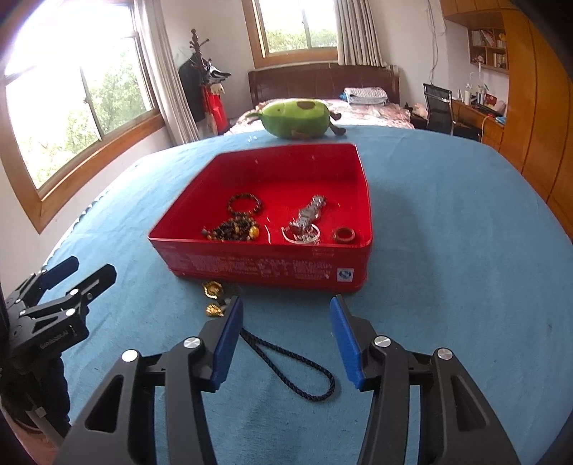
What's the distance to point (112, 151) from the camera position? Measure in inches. 44.9 inches, roughly.
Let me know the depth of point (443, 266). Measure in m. It's about 0.215 meters away.
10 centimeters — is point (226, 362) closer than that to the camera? Yes.
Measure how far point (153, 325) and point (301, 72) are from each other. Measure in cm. That's roughly 273.9 centimeters.
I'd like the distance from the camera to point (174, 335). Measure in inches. About 8.1 inches from the camera.
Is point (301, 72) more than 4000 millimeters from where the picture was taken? No.
